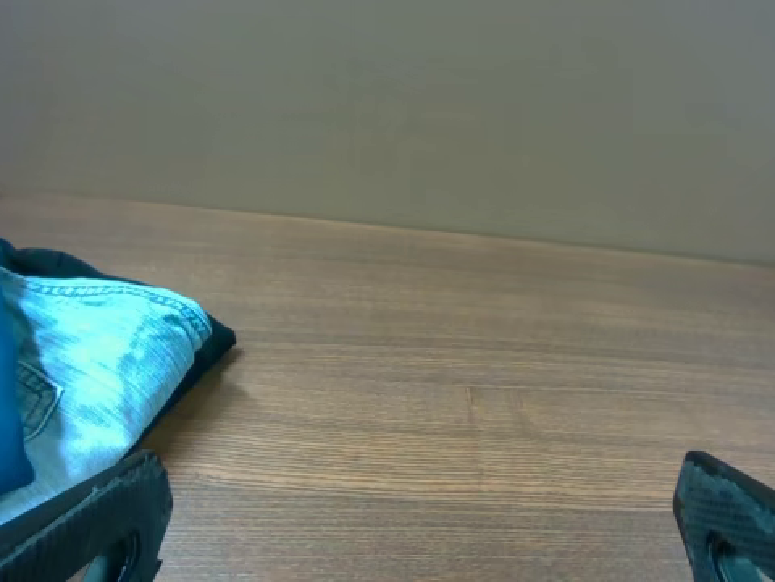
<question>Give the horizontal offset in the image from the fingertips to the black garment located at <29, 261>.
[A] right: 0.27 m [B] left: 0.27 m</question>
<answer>[B] left: 0.27 m</answer>
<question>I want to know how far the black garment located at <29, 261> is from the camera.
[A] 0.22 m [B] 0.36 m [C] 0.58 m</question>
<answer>[B] 0.36 m</answer>
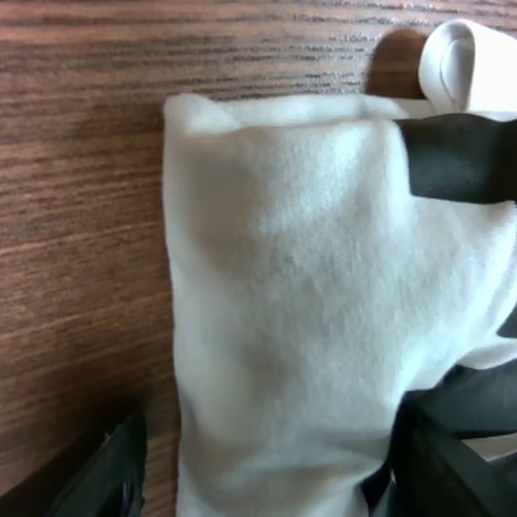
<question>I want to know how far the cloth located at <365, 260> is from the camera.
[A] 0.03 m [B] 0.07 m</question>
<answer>[B] 0.07 m</answer>
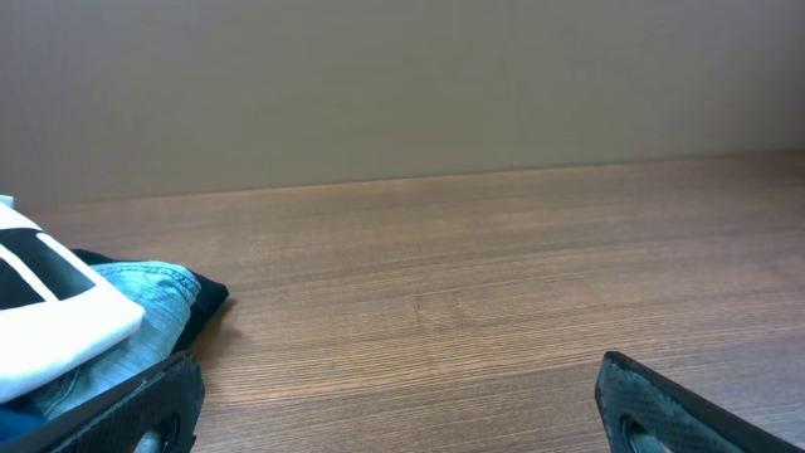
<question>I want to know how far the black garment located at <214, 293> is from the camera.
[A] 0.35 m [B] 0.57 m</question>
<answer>[A] 0.35 m</answer>
